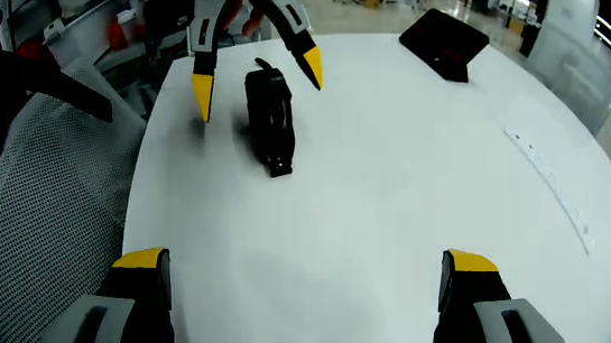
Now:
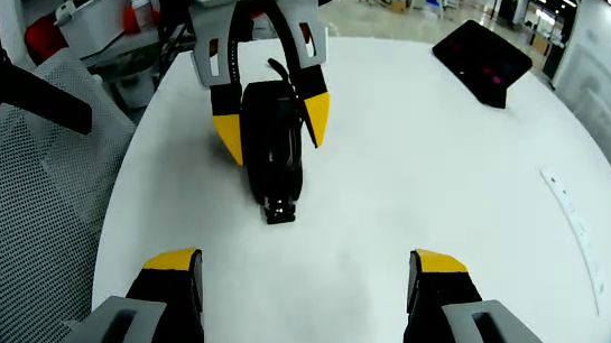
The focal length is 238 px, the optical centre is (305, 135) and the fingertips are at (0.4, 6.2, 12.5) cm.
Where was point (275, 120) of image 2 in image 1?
[273, 93]
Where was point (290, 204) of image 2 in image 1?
[287, 160]
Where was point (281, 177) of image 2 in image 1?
[279, 137]
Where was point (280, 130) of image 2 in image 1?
[277, 99]
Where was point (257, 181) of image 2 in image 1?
[259, 143]
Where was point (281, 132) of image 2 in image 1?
[278, 101]
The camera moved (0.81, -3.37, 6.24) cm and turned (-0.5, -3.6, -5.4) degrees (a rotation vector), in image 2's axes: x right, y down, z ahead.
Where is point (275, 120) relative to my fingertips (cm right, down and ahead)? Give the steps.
Same point in image 1: (273, 93)
Lens distortion: small
Corrected for the turn = (273, 93) rotated by (0.5, 3.6, 5.4) degrees = (292, 89)
Shift in y = 89 - 120 = -31 px
Pixels from centre = 89 - 135 = -46 px
Depth = (focal length * move down - pixels from centre * move ahead) / shift = (238 * (-3.37) - (-46) * 6.24) / (-31) = (-802.06 - (-287.04)) / (-31) = -515.02 / (-31) = 16.6 cm
Right of the camera = (x - centre x) * depth / focal length = (275 - 305) * 16.6 / 238 = -2.1 cm
Down from the camera = (y - centre y) * depth / focal length = (120 - 135) * 16.6 / 238 = -1.0 cm
From the fingertips = (right, down, depth) - fingertips = (-2.1, -1.0, 16.6) - (0.4, 6.2, 12.5) = (-2.5, -7.2, 4.1) cm
Is that point where the fingertips would close? no
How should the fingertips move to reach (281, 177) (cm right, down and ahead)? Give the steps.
Same point in image 1: (279, 137)
Lens distortion: small
Corrected for the turn = (279, 137) rotated by (0.5, 3.6, 5.4) degrees = (294, 133)
Shift in y = 133 - 177 = -44 px
Pixels from centre = 133 - 135 = -2 px
Depth = (focal length * move down - pixels from centre * move ahead) / shift = (238 * (-3.37) - (-2) * 6.24) / (-44) = (-802.06 - (-12.48)) / (-44) = -789.58 / (-44) = 17.9 cm
Right of the camera = (x - centre x) * depth / focal length = (281 - 305) * 17.9 / 238 = -1.8 cm
Down from the camera = (y - centre y) * depth / focal length = (177 - 135) * 17.9 / 238 = 3.2 cm
From the fingertips = (right, down, depth) - fingertips = (-1.8, 3.2, 17.9) - (0.4, 6.2, 12.5) = (-2.2, -3.0, 5.4) cm
Is that point where the fingertips would close? no
